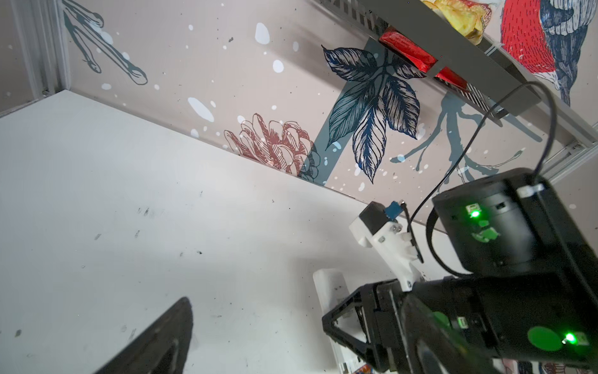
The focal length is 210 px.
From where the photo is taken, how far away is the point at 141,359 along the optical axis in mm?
64

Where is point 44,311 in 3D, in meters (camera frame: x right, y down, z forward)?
(-0.246, 0.112, 0.204)

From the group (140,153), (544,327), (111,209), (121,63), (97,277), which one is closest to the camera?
(544,327)

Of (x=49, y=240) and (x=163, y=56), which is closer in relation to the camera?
(x=49, y=240)

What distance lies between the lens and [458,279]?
0.19m

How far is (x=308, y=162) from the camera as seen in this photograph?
596 millimetres

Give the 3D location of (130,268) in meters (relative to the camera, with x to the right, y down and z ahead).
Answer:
(-0.206, 0.093, 0.260)

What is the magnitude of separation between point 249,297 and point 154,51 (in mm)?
467

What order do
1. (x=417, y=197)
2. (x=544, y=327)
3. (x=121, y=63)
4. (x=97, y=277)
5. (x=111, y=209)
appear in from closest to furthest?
(x=544, y=327)
(x=97, y=277)
(x=111, y=209)
(x=121, y=63)
(x=417, y=197)

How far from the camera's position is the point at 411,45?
302 mm

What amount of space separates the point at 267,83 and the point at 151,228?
34.7cm

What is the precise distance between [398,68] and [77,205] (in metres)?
0.61

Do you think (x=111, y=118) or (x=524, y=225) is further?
(x=111, y=118)

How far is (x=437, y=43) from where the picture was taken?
0.30m

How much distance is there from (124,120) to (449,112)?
0.74 m

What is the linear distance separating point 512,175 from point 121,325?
1.208 feet

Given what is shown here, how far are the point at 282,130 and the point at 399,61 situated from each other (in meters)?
0.30

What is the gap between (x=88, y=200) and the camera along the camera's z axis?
289 millimetres

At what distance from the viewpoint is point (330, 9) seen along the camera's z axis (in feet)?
1.33

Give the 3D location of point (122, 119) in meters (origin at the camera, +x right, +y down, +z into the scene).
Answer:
(-0.352, -0.126, 0.418)

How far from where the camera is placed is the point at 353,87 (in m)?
0.49

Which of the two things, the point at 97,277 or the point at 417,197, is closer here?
the point at 97,277

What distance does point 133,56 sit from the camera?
41.7cm
